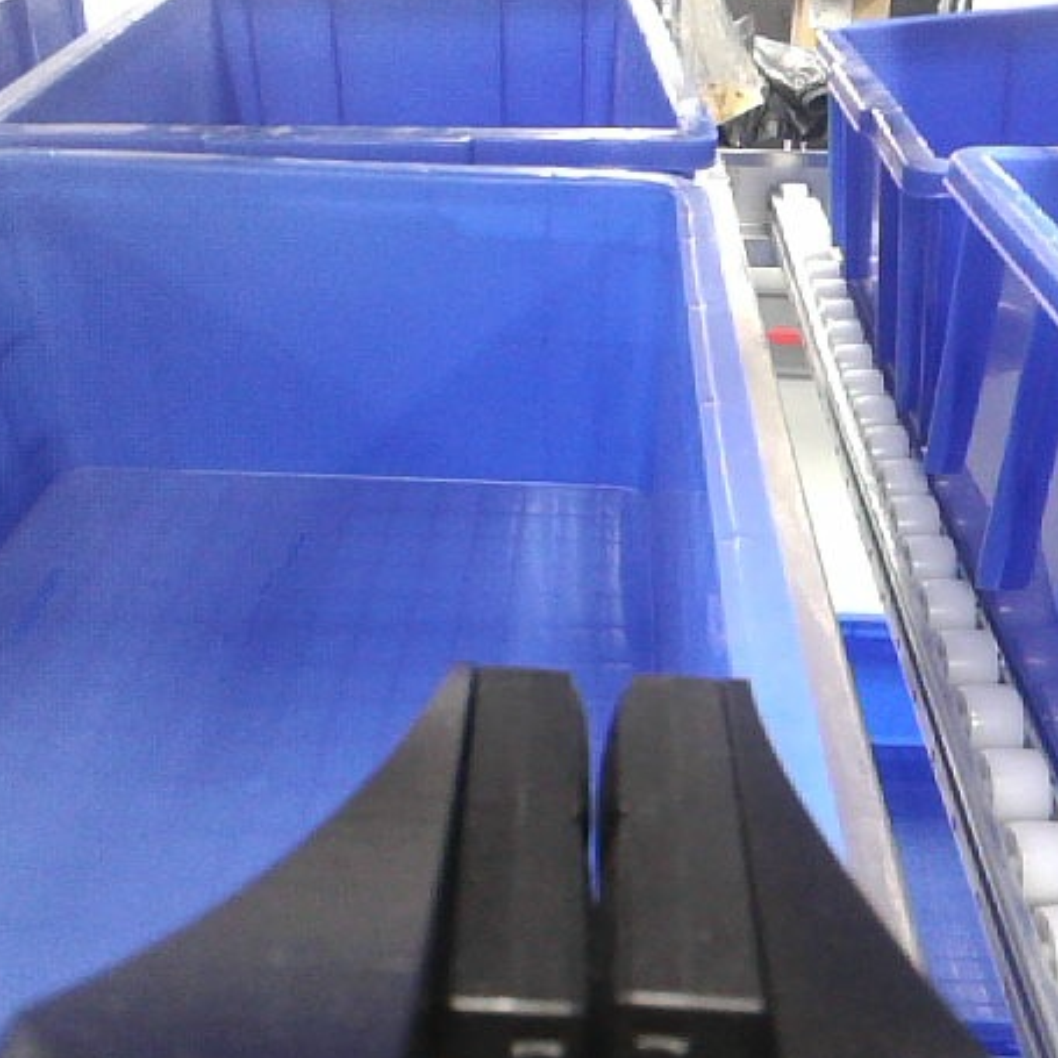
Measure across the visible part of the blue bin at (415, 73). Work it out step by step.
Real span: about 34.5 cm
Edges: (54, 60), (682, 83)
Span in the image = sqrt((682 - 54)^2 + (83 - 60)^2) = 628 px
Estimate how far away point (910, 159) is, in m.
0.57
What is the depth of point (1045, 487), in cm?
45.3
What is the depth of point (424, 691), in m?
0.46
